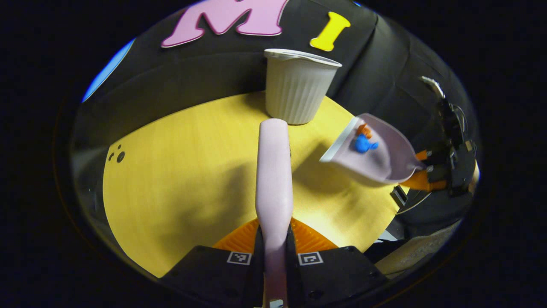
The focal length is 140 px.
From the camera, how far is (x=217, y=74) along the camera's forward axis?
0.343 metres

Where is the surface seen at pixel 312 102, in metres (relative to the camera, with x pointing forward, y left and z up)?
(0.337, -0.107, 0.172)

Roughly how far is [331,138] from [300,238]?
37.4cm

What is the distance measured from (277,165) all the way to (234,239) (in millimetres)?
88

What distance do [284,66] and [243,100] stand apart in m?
0.249

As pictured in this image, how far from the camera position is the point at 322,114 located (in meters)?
0.474

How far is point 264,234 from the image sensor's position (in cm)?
10.1

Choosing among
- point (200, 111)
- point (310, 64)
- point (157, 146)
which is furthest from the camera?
point (200, 111)

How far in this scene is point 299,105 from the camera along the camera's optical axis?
1.112 feet

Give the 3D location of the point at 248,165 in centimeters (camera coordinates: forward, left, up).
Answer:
(31.3, 5.7, -2.1)

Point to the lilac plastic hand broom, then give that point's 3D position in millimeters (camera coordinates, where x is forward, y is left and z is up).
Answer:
[274, 171], at (126, -1, -15)

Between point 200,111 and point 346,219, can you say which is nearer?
point 346,219

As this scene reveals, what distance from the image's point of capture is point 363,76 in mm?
426

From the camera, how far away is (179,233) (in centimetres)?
19.2

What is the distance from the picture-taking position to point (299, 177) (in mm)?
312

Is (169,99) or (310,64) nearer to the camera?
(310,64)

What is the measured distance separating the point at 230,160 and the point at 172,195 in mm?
172

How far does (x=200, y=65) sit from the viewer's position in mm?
275
